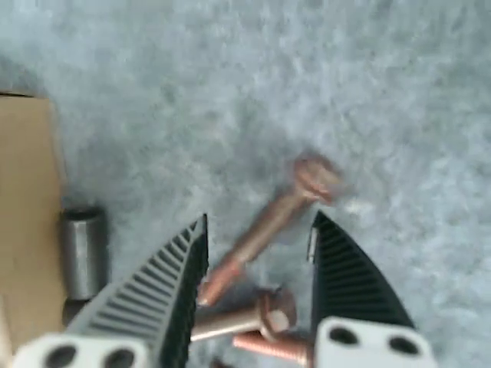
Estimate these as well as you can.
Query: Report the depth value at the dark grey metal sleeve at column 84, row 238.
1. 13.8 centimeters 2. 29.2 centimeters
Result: 1
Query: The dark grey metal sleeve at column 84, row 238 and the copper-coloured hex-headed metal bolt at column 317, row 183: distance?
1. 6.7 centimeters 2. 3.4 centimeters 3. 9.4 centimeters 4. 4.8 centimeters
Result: 3
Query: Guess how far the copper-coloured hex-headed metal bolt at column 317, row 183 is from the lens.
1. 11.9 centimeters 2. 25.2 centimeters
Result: 1
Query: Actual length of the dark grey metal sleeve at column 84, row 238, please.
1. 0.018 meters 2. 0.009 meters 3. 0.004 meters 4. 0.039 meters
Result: 4
